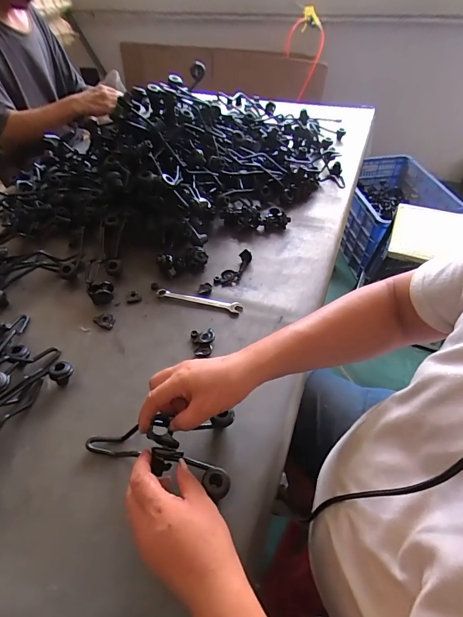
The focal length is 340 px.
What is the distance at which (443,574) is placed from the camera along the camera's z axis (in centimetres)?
22.1

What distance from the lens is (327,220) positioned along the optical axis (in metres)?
0.81

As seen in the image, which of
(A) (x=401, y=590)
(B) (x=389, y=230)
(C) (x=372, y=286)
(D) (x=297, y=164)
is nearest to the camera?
(A) (x=401, y=590)

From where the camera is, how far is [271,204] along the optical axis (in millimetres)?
872

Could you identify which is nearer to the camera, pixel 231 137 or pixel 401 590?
pixel 401 590

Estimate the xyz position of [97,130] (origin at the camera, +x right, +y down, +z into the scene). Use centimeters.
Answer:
(-30.6, -40.7, 76.9)

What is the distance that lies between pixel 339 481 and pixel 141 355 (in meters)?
0.34

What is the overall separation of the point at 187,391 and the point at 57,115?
3.336 ft

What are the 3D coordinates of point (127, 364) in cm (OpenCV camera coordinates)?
(-16.8, 9.1, 54.7)

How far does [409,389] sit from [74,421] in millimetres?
440

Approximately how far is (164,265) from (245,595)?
523mm

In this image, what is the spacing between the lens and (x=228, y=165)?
85.0cm

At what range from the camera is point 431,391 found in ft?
0.97

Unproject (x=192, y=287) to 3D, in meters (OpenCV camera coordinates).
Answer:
(-0.078, -0.041, 0.670)

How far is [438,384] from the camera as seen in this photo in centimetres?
29.0

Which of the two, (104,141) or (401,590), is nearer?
(401,590)

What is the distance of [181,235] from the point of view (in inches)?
29.21

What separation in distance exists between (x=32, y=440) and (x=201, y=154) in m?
0.61

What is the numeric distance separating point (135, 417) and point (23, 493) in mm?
153

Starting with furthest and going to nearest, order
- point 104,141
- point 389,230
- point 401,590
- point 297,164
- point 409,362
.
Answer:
1. point 389,230
2. point 297,164
3. point 104,141
4. point 409,362
5. point 401,590

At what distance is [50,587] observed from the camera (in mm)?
359

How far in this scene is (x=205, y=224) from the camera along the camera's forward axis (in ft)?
2.70

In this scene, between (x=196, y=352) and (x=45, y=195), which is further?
(x=45, y=195)
